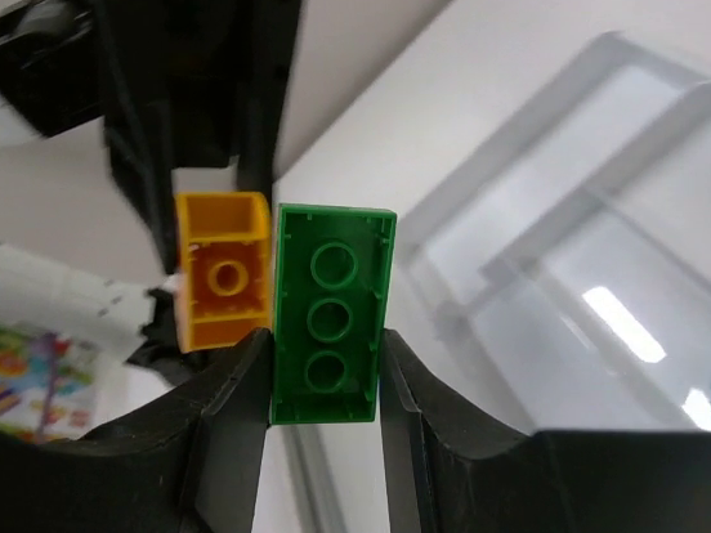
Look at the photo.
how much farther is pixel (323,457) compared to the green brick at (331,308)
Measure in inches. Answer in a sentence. The camera's distance to pixel (323,457) is greater than its distance to the green brick at (331,308) by 13.2 in.
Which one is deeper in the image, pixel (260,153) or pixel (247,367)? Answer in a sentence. Of the pair pixel (247,367) and pixel (260,153), the one farther out is pixel (260,153).
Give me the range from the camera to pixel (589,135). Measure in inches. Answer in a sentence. Measured from the camera, pixel (589,135) is 17.3 in away.
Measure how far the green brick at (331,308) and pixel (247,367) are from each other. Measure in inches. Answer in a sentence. Going straight from the green brick at (331,308) to pixel (247,367) covers 1.6 in.
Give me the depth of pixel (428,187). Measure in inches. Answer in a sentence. The z-distance from the camera to pixel (428,187) is 21.6 in.
